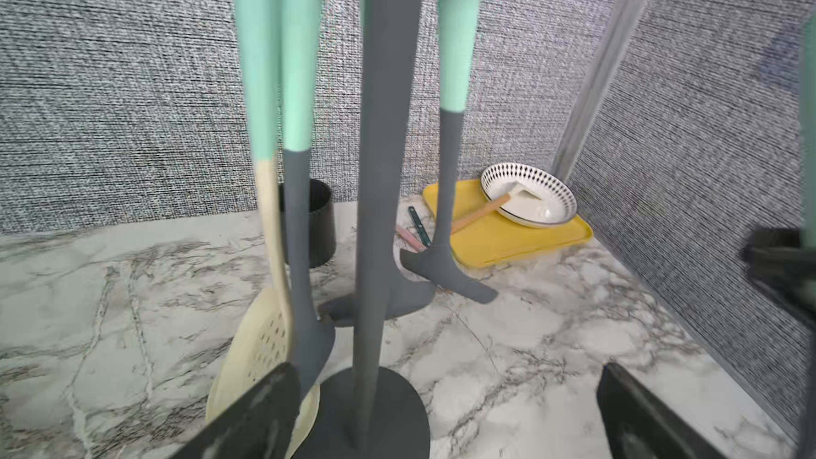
Is the grey shaft located at x=397, y=15 on the gripper's right or left side? Left.
How far does the TCP still need to travel forward to reach the level of the grey shaft located at x=397, y=15? Roughly is fine. Write numbers in words. Five centimetres.
